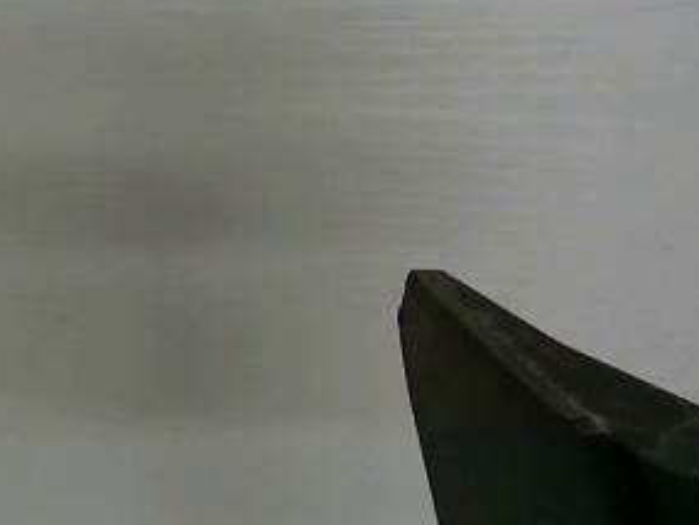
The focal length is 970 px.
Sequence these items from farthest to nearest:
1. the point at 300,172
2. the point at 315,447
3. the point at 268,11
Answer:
the point at 315,447 > the point at 300,172 > the point at 268,11

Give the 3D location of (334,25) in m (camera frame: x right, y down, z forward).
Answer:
(-0.004, -0.061, 0.249)

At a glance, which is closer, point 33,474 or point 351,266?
point 351,266

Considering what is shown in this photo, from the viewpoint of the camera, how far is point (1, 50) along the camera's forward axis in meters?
0.241

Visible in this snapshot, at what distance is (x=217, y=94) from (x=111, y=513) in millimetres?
150

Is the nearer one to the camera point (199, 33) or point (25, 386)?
point (199, 33)

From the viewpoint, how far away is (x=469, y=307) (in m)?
0.130

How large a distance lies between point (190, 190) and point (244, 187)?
0.015 metres

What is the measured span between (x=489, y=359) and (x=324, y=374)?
187mm

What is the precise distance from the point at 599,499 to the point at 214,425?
0.742ft

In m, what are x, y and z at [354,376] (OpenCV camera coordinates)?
(0.000, 0.034, 0.302)

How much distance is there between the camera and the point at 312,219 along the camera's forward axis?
27.5cm

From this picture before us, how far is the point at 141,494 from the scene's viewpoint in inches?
12.45

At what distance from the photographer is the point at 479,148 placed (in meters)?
0.270

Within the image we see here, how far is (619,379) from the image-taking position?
108 millimetres

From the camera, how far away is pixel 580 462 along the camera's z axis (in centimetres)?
9.5

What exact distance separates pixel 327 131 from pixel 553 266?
0.077 m

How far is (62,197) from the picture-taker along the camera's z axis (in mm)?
263

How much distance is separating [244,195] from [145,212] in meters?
0.028

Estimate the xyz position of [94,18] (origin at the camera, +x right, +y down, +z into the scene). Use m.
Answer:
(-0.066, -0.064, 0.241)

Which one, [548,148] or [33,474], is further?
[33,474]

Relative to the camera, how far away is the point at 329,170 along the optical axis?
10.58 inches

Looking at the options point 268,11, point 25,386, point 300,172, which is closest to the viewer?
point 268,11
